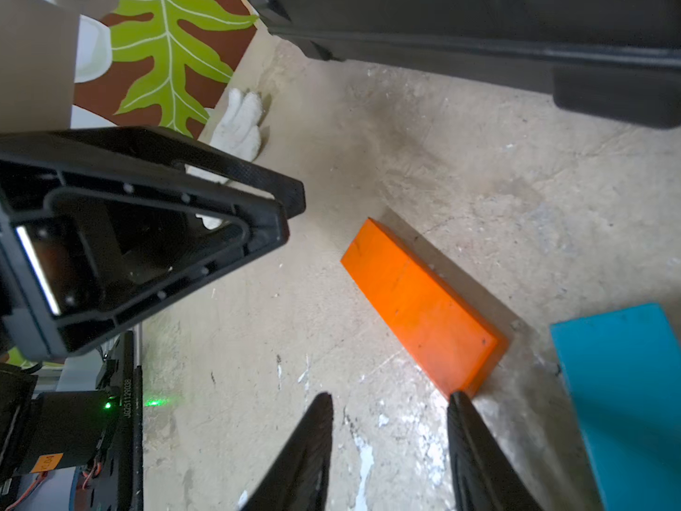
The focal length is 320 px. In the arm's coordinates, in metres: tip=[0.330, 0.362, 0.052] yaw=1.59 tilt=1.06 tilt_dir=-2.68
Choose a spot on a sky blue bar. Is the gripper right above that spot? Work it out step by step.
Sky blue bar: at (662, 461)
Going straight down, the gripper lands at: (454, 406)
Error right in the picture ≈ 0.063 m
Error up in the picture ≈ -0.009 m
Picture right, in the arm's axes = (cos(yaw), sin(yaw)) = (cos(1.59), sin(1.59)) = (-0.019, 1.000)
Picture up, in the arm's axes = (-sin(yaw), cos(yaw)) = (-1.000, -0.019)
Move = error right × picture right + error up × picture up = 0.063 × (-0.019, 1.000) + (-0.009) × (-1.000, -0.019) = (0.008, 0.063) m
New position = tip + move = (0.330, 0.362) + (0.008, 0.063) = (0.338, 0.425) m
Length of the move = √(0.008² + 0.063²) = 0.064 m
Lined up (within 0.02 m)? 0.064 ≥ 0.02, so no
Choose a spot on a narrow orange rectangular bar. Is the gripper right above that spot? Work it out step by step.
Narrow orange rectangular bar: at (456, 346)
Going straight down, the gripper lands at: (454, 406)
Error right in the picture ≈ 0.010 m
Error up in the picture ≈ 0.019 m
Picture right, in the arm's axes = (cos(yaw), sin(yaw)) = (cos(1.59), sin(1.59)) = (-0.019, 1.000)
Picture up, in the arm's axes = (-sin(yaw), cos(yaw)) = (-1.000, -0.019)
Move = error right × picture right + error up × picture up = 0.010 × (-0.019, 1.000) + 0.019 × (-1.000, -0.019) = (-0.019, 0.010) m
New position = tip + move = (0.330, 0.362) + (-0.019, 0.010) = (0.311, 0.372) m
Length of the move = √((-0.019)² + 0.010²) = 0.021 m
Lined up (within 0.02 m)? 0.021 ≥ 0.02, so no
